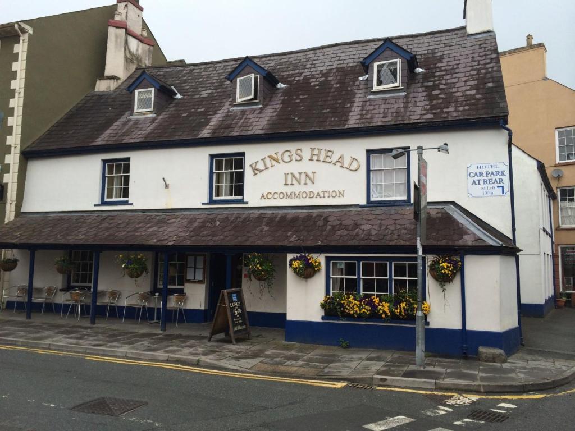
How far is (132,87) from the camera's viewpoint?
17656 millimetres

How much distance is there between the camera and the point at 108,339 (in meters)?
12.2

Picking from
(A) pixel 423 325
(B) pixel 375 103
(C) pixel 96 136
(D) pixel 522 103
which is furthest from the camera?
(D) pixel 522 103

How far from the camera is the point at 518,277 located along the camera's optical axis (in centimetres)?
1275

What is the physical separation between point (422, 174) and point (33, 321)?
41.9 feet

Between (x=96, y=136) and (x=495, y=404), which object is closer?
(x=495, y=404)

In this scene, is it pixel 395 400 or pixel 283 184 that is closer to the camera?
pixel 395 400

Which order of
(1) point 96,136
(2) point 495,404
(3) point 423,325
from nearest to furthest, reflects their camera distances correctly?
(2) point 495,404 → (3) point 423,325 → (1) point 96,136

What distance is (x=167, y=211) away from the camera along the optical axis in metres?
15.6

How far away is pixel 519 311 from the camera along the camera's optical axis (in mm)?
12344

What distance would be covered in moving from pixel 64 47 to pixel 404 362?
17820 millimetres

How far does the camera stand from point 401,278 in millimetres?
11891

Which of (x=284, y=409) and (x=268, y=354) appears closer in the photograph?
(x=284, y=409)

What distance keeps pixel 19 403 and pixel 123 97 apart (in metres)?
14.7

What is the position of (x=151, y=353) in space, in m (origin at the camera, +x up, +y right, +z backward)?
(-3.14, -3.10, -10.67)

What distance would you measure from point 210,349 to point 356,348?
360 centimetres

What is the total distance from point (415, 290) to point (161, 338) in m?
6.77

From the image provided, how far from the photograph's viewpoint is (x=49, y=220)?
16.8 metres

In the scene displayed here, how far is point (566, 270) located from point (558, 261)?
22.7 inches

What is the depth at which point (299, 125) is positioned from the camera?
1434 centimetres

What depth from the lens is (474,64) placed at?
14.3 meters

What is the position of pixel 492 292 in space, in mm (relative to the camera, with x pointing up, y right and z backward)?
(-1778, 4748, -10867)

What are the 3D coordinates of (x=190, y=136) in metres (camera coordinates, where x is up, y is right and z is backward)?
(2.61, -3.22, -15.48)
